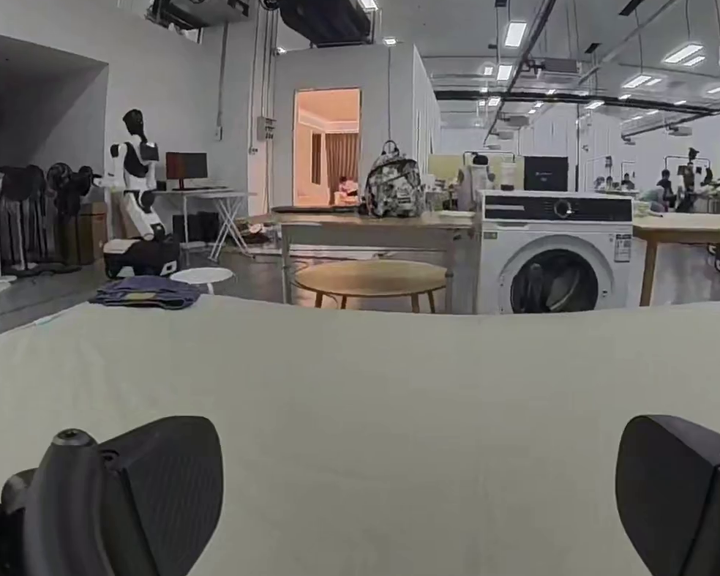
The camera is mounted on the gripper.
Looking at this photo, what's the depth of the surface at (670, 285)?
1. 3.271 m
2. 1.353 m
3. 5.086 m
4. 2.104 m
1
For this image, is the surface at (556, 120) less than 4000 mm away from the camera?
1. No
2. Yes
1
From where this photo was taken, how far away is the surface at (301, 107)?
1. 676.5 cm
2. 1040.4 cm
1
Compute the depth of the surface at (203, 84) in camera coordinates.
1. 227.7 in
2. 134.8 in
1
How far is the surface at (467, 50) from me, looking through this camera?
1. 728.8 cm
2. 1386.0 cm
1
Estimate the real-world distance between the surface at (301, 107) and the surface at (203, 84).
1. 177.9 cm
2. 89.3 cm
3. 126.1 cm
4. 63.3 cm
1
